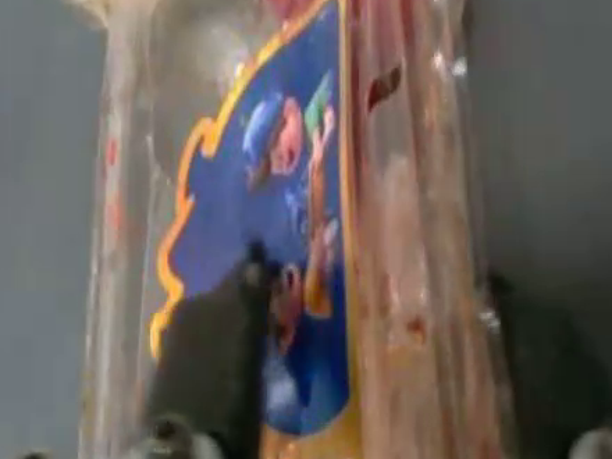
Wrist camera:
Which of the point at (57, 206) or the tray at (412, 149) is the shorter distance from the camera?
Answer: the tray at (412, 149)
